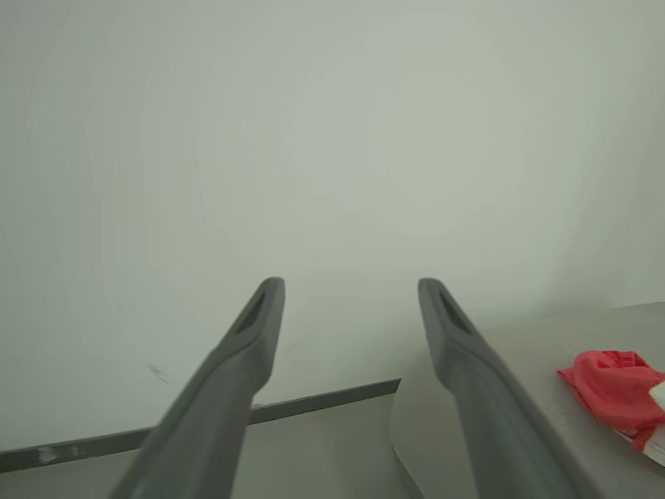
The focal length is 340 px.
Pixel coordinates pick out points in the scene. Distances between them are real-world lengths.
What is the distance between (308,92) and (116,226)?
40.7 cm

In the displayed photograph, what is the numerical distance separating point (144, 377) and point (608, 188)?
1.374 meters

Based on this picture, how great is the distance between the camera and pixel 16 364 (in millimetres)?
596

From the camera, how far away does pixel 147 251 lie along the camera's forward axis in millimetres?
620

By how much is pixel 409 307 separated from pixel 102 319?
2.216 feet

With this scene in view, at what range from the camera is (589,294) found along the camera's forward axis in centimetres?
117.8

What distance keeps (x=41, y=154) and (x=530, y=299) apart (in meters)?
1.265

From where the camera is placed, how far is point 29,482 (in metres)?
0.621

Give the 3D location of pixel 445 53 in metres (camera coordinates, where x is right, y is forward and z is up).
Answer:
(0.230, 0.678, 0.398)

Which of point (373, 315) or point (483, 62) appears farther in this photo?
point (373, 315)

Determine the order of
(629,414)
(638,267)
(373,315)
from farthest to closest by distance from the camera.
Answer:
(638,267), (373,315), (629,414)

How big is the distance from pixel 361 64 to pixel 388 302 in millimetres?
538

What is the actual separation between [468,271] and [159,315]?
761 millimetres

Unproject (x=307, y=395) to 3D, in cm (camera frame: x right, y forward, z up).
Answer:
(-6.4, 86.1, -37.8)

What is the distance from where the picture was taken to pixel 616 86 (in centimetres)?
83.9

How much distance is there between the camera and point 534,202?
91.4cm

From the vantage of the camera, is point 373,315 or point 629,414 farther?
point 373,315

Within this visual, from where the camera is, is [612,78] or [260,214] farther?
[612,78]

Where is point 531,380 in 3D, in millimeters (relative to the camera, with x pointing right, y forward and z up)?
(306, 483, -201)

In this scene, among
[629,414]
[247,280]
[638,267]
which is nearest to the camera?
[629,414]

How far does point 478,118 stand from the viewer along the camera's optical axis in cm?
75.8

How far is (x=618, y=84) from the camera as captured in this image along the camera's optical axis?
838 millimetres

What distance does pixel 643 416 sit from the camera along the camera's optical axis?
0.340m
